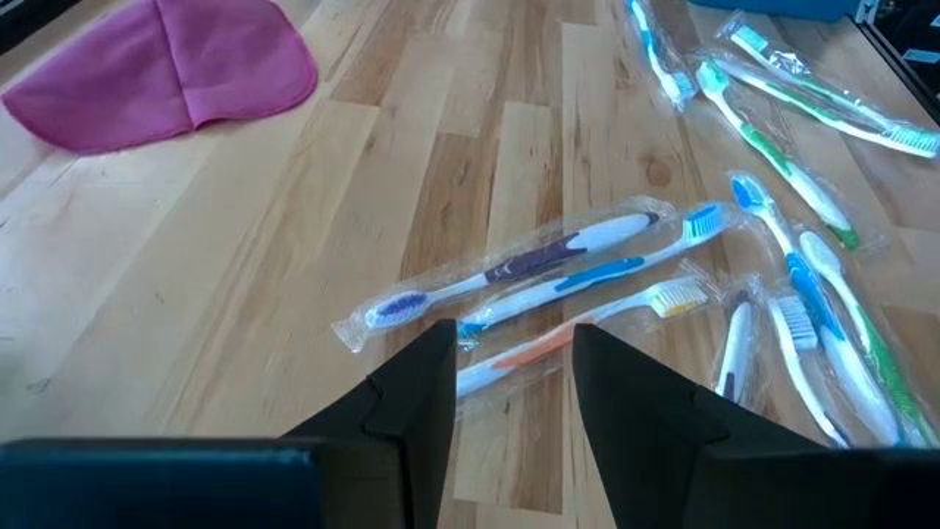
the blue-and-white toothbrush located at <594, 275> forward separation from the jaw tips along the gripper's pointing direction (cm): 14.2
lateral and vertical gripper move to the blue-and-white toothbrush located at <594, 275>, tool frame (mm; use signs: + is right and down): (+54, +35)
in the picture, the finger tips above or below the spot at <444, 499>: above
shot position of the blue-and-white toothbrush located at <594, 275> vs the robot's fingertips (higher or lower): higher
